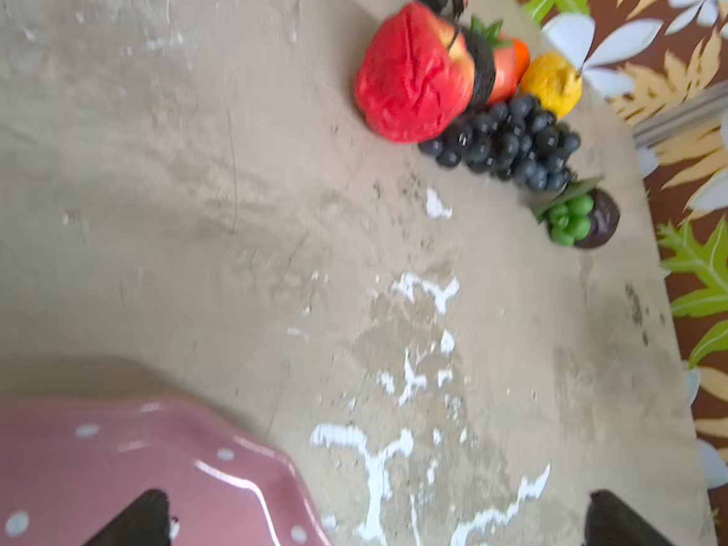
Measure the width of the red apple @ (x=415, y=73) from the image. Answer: Around 6.9 centimeters across.
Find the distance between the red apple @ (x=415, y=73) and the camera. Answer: About 24.8 centimeters from the camera.
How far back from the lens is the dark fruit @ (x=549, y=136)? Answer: 36.1 centimeters from the camera.
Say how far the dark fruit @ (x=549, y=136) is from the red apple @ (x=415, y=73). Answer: Around 16.8 centimeters, point to point.
